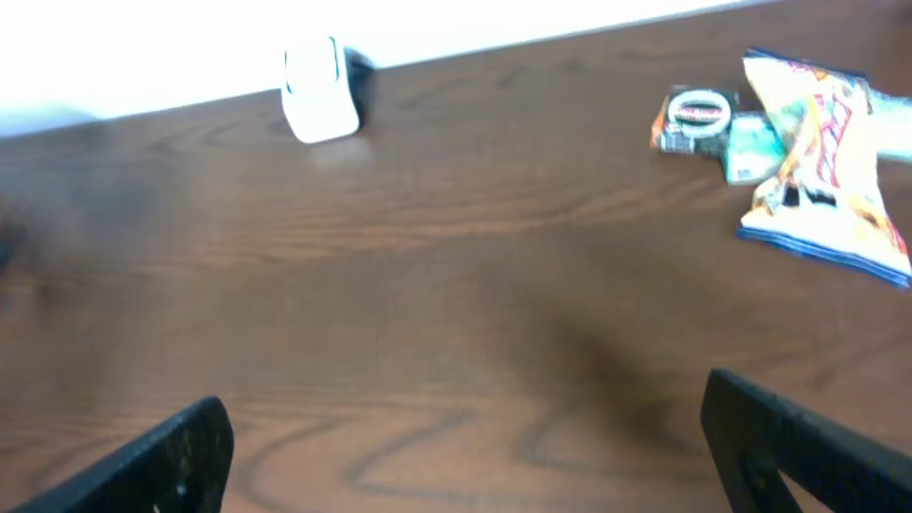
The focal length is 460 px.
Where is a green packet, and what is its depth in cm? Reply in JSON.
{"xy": [755, 154], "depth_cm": 44.5}
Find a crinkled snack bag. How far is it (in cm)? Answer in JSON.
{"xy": [818, 214], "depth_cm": 36.6}
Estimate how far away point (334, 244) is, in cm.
51.6
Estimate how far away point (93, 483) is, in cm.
6.3
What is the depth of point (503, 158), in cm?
54.0
